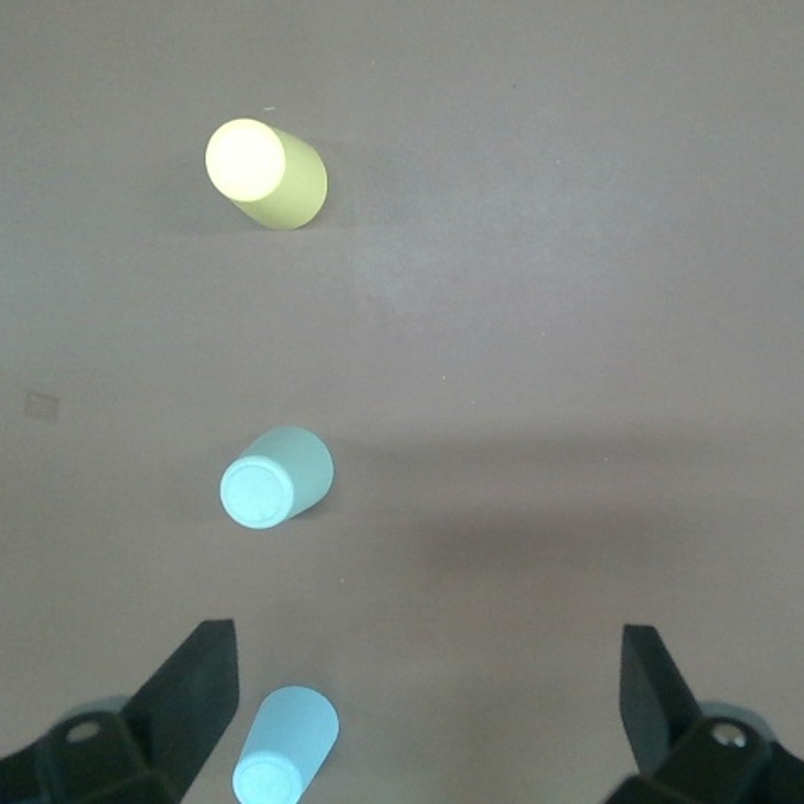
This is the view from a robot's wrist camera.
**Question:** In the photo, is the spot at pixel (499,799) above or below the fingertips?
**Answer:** below

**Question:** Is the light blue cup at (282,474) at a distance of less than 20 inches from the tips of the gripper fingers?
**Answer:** yes

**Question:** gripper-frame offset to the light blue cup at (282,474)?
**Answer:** 5.2 inches to the left / 1.2 inches down / 12.6 inches forward

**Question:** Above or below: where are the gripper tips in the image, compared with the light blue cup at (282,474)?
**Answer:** below

